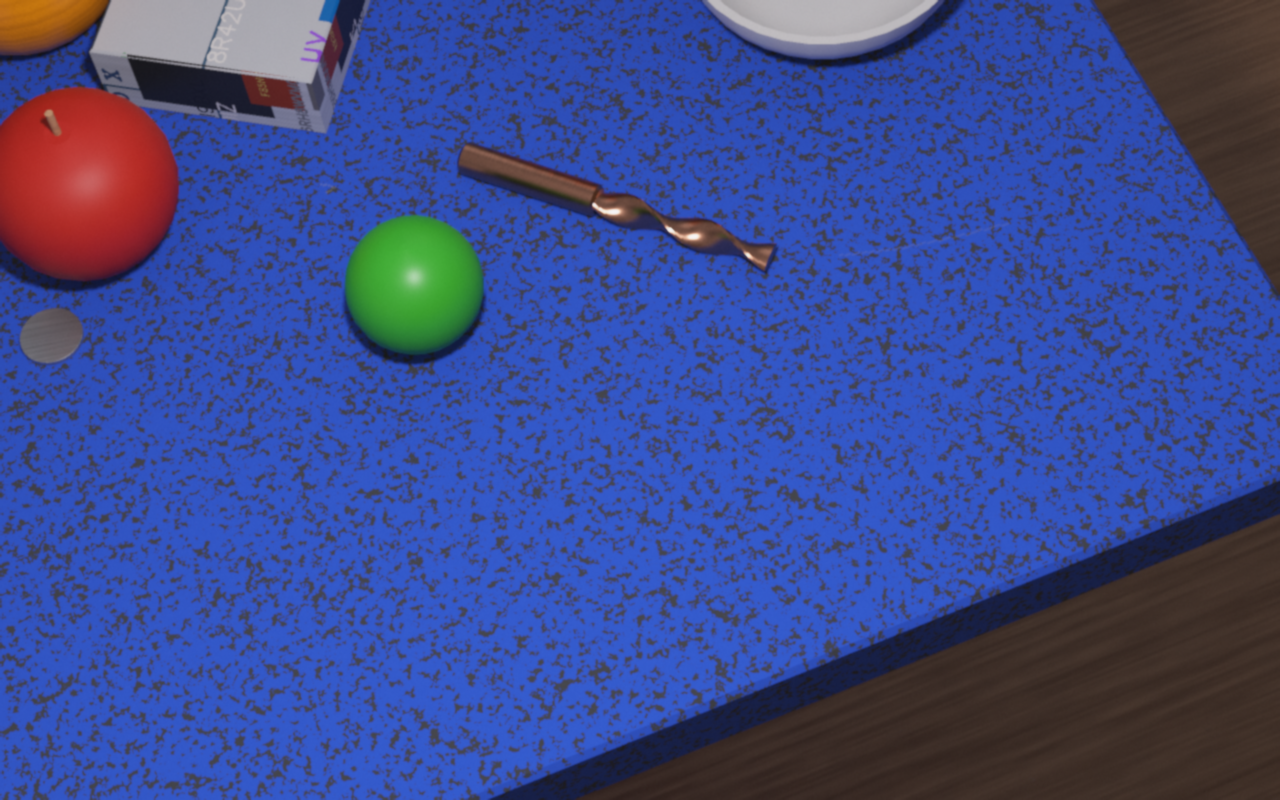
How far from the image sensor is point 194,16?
831mm

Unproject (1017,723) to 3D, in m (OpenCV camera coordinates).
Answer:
(0.208, 0.178, 1.406)

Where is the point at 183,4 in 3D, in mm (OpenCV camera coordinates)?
(-149, -129, 834)

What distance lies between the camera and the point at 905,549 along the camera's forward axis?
754 mm

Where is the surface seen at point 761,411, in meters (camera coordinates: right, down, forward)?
(0.037, 0.004, 0.779)

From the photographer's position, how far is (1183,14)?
1.634 m

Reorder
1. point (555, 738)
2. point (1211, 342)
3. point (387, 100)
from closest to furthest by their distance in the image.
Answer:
point (555, 738), point (1211, 342), point (387, 100)

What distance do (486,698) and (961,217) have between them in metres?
0.217

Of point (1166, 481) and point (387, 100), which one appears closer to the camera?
point (1166, 481)

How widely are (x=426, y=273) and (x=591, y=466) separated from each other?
7.7 cm

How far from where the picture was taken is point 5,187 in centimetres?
77.9

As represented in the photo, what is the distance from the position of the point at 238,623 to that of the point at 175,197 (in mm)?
140

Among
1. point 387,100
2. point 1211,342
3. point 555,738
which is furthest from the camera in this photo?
point 387,100

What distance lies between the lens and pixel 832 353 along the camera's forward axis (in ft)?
2.585

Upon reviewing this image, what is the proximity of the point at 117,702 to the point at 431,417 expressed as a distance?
12.8cm

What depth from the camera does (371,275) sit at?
0.766 m

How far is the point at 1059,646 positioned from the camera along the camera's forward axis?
1427 millimetres

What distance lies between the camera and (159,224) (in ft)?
2.607

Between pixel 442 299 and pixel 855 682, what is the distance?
16.9cm

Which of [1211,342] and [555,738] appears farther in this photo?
[1211,342]

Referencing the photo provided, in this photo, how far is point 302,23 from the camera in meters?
0.827

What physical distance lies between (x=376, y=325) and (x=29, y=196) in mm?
113

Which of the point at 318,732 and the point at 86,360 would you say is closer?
the point at 318,732
